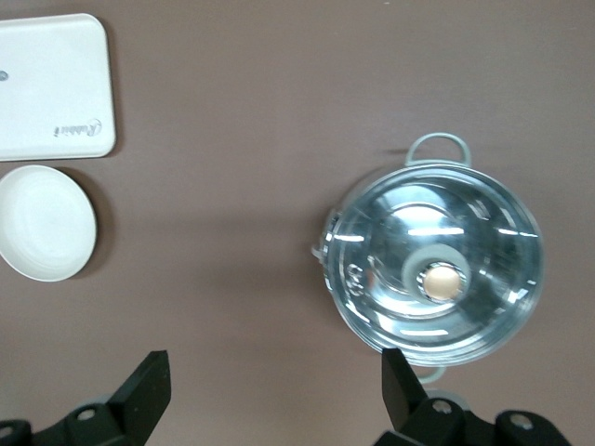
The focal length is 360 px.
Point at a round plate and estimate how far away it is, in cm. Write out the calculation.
Position in the image: (44, 223)
Opposite edges: (48, 167), (48, 282)
Size in pixels = 282 - 167 = 115 px
Real size ~ 19.7 cm
Distance from the camera = focal length * real size / size in pixels = 360 * 19.7 / 115 = 61.7 cm
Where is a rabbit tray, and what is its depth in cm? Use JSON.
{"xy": [51, 88], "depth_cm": 59.0}
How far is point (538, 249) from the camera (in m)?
0.41
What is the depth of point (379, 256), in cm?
49.9
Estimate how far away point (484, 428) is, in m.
0.10
